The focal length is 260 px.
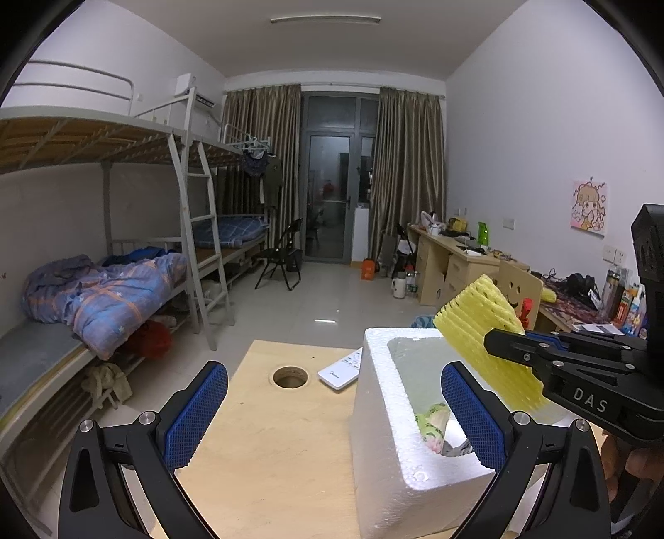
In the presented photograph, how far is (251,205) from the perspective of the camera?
3375 mm

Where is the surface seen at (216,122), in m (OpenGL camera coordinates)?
(-1.740, 2.453, -2.907)

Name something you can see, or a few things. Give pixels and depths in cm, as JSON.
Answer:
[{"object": "white remote control", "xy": [340, 369], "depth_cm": 40.4}, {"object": "pale wooden bench", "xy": [265, 439], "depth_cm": 27.5}]

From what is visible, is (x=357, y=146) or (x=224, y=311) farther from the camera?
(x=357, y=146)

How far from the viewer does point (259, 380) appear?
0.384 meters

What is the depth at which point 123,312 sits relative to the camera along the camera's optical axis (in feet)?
2.643

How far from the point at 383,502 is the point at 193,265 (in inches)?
61.50

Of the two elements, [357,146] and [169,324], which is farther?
[357,146]

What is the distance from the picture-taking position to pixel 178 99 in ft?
3.803

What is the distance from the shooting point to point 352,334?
6.378 feet

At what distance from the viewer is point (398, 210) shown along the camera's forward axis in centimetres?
330.2

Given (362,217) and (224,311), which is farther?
(362,217)

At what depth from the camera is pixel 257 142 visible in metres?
2.486

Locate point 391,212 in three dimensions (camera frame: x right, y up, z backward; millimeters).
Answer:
(772, 1019, -3287)

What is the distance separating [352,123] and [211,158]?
2022 millimetres

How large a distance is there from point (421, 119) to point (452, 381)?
3.827m

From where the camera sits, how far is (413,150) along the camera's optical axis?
9.849 feet

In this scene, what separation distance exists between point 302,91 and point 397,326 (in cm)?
339.3
